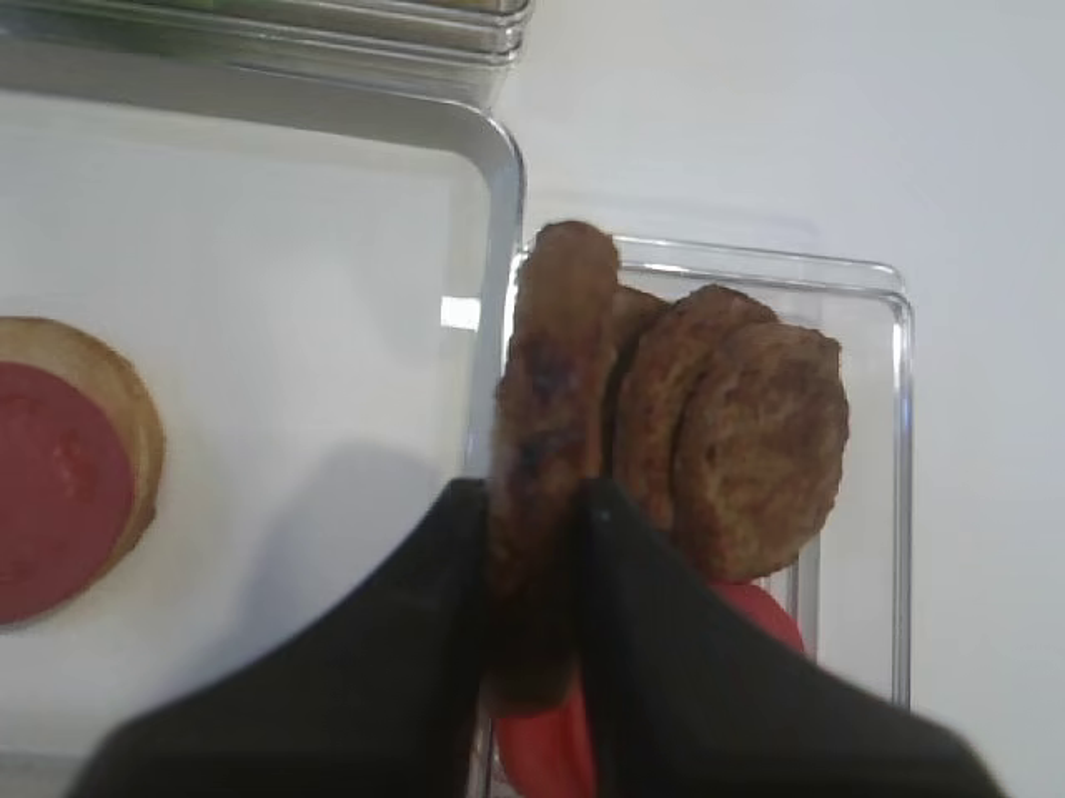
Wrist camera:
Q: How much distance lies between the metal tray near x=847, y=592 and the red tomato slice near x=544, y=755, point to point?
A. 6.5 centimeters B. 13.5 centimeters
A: B
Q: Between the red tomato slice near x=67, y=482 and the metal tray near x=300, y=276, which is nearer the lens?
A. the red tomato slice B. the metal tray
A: A
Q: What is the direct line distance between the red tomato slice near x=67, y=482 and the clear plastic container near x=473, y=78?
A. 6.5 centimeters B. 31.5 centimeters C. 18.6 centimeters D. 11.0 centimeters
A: C
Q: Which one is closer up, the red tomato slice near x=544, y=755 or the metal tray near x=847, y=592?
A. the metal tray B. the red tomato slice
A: B
